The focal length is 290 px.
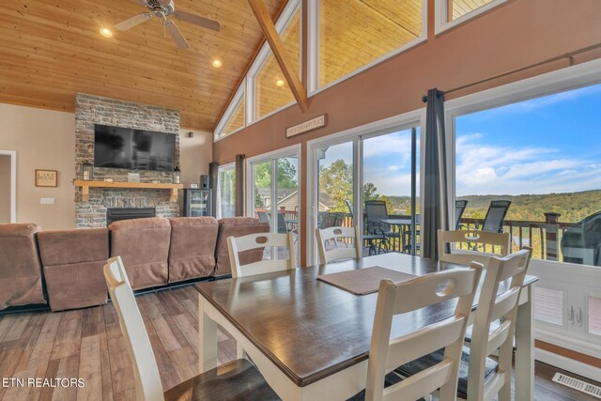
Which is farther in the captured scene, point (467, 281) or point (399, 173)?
point (399, 173)

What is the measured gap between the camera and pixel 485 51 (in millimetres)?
2398

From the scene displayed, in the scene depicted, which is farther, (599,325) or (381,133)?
(381,133)

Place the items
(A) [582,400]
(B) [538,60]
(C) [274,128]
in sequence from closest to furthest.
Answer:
1. (A) [582,400]
2. (B) [538,60]
3. (C) [274,128]

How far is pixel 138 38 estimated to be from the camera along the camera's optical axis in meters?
5.01

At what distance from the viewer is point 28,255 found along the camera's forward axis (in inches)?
106

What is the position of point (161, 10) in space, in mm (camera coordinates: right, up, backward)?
(-1477, 2009, -3057)

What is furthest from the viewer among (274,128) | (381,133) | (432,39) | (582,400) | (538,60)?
(274,128)

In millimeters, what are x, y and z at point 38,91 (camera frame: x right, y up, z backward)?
(-5134, 2131, -5645)

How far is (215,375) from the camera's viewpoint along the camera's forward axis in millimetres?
1175

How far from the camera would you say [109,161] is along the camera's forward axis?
619 centimetres

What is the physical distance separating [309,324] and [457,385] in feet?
2.11

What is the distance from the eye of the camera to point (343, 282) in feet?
4.76

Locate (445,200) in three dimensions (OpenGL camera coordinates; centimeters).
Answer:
(133, 0, -265)

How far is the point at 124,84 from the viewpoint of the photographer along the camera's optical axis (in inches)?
233

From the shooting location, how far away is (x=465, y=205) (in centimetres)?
270

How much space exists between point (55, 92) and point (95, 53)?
56.5 inches

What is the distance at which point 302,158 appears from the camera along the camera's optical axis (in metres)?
4.53

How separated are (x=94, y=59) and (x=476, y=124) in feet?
20.5

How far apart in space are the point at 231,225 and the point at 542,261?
3136 millimetres

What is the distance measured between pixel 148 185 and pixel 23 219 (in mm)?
2368

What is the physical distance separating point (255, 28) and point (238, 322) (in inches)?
225
